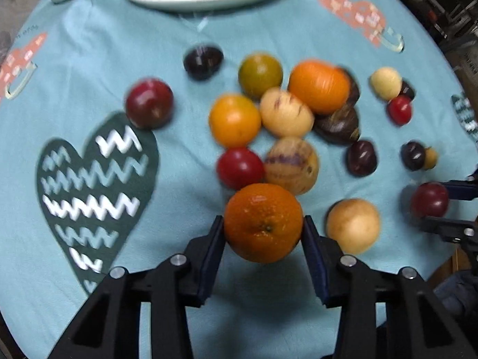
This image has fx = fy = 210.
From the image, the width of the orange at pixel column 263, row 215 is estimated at 4.2 cm.
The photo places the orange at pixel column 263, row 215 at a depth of 10.3 cm.
